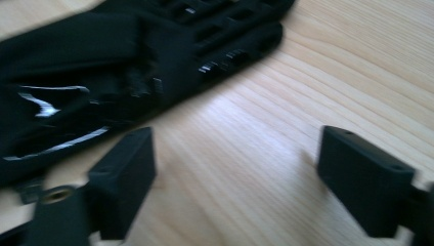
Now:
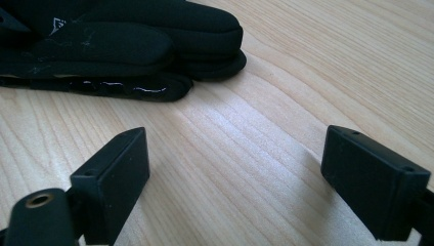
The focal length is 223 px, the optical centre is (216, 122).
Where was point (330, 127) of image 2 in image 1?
on the gripper
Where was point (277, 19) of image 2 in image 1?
out of view
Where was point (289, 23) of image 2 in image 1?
out of view
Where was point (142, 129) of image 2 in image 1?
on the gripper
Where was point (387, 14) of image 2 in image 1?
out of view
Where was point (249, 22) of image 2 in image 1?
out of view
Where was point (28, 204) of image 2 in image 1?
on the gripper
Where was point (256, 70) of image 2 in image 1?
out of view
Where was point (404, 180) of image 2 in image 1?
on the gripper
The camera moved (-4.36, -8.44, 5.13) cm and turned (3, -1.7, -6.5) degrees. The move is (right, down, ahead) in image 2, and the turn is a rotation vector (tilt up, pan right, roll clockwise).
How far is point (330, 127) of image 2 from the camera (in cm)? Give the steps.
Same point in image 1: it moves with the camera, so can't triangulate
Depth ≈ 8.5 cm
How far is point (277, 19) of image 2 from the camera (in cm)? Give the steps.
Same point in image 1: out of view, so can't triangulate
Depth ≈ 15.3 cm
